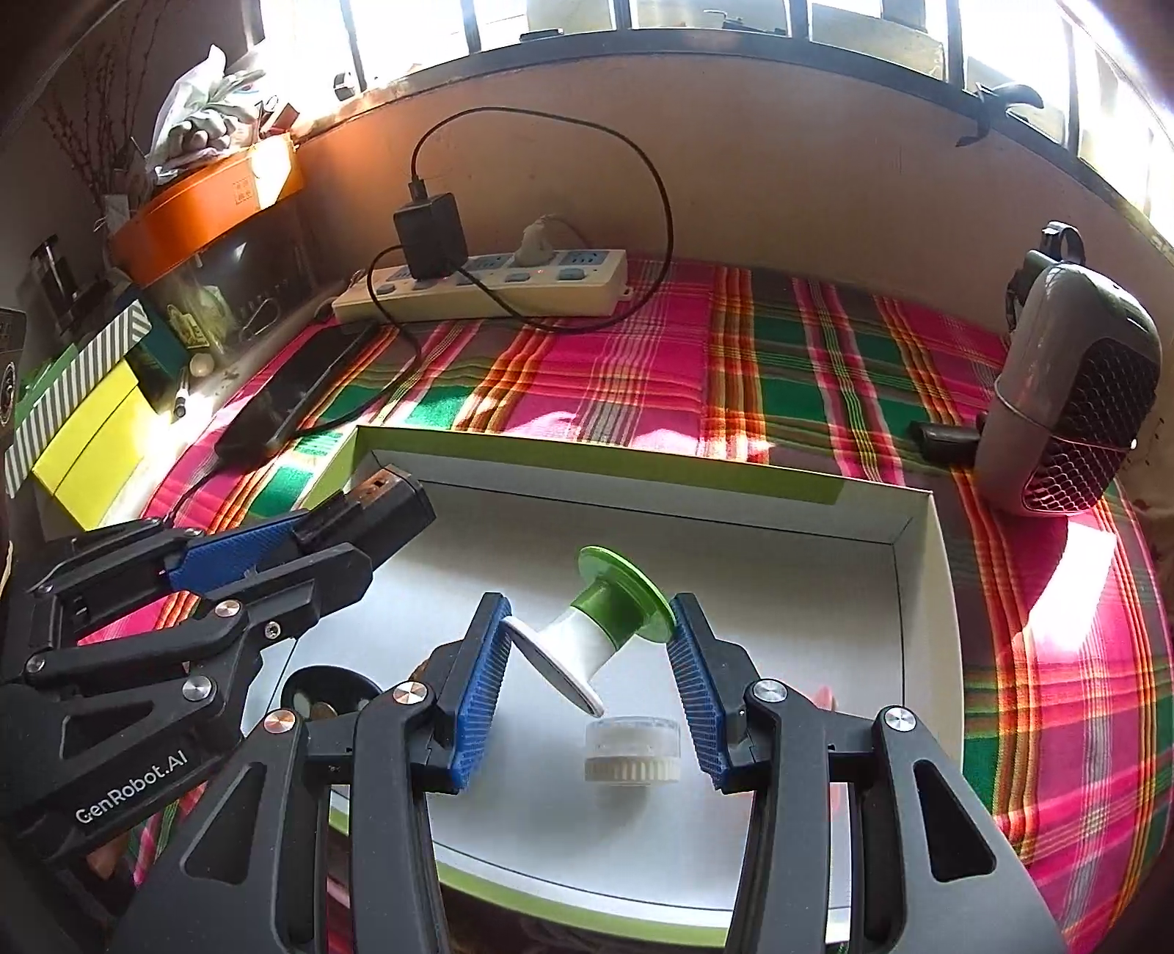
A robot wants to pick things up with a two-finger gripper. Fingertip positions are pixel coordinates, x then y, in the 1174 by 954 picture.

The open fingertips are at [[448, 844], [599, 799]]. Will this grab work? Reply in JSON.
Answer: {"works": false, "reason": "finger_hits_object"}

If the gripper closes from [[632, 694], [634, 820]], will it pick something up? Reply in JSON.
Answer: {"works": true}

